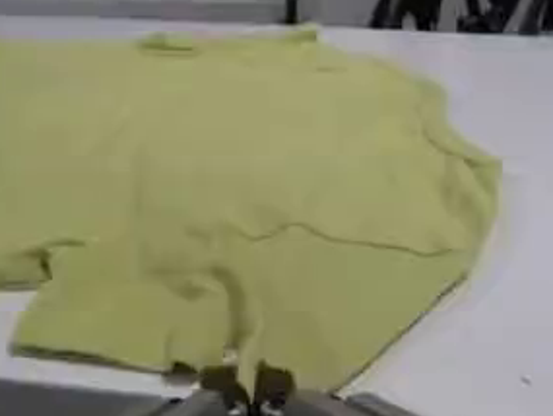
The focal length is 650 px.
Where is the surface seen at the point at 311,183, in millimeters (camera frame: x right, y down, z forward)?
(18, -13, 353)

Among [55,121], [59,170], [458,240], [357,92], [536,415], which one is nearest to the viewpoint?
[536,415]

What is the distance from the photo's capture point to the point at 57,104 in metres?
0.448

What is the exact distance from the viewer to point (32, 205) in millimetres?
323

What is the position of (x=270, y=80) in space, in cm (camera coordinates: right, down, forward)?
(-0.5, -9.8, 50.7)

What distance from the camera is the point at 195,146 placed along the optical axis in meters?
0.392

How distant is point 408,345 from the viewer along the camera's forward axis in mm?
243

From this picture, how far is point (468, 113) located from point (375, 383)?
0.934 ft

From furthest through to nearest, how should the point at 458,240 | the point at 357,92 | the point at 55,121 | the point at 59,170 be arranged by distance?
the point at 357,92 > the point at 55,121 > the point at 59,170 > the point at 458,240

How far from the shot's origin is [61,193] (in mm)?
337

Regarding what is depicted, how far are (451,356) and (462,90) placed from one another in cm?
30.8

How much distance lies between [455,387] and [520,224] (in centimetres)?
13.0

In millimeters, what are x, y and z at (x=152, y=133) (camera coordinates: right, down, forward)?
(-80, -47, 409)

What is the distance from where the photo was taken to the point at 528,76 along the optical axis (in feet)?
1.754

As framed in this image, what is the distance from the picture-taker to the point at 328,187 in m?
0.349

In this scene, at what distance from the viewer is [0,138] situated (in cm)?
39.6

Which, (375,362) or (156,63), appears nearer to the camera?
(375,362)

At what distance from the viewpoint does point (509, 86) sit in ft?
1.684

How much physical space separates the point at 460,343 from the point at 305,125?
21.6 cm

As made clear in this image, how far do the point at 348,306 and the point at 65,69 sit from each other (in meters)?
0.353

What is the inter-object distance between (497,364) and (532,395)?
1.7cm

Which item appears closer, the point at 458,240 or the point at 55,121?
the point at 458,240
